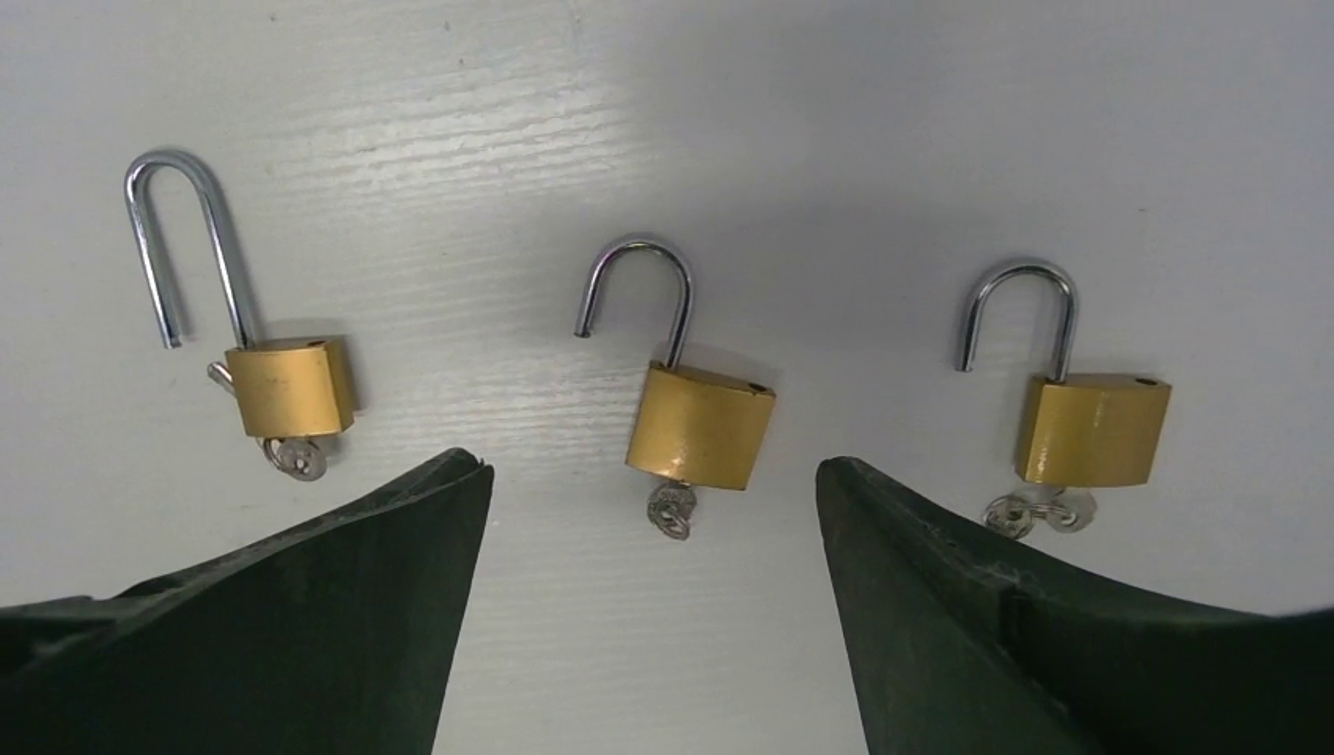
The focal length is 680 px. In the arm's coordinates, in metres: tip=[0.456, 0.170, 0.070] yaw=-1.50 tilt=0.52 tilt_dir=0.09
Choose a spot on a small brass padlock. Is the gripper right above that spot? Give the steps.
Small brass padlock: pixel (702, 420)
Spot straight below the gripper: (654, 380)
Error right in the picture ≈ 0.014 m
Error up in the picture ≈ -0.012 m
Picture right, in the arm's axes = (cos(yaw), sin(yaw)) = (cos(-1.50), sin(-1.50)) = (0.071, -0.997)
Picture up, in the arm's axes = (-sin(yaw), cos(yaw)) = (0.997, 0.071)
Move = error right × picture right + error up × picture up = 0.014 × (0.071, -0.997) + (-0.012) × (0.997, 0.071) = (-0.011, -0.015) m
Target = tip + move = (0.456, 0.170) + (-0.011, -0.015) = (0.445, 0.155) m
Length of the move = √((-0.011)² + (-0.015)²) = 0.019 m
Lined up (within 0.02 m)? 0.019 < 0.02, so yes
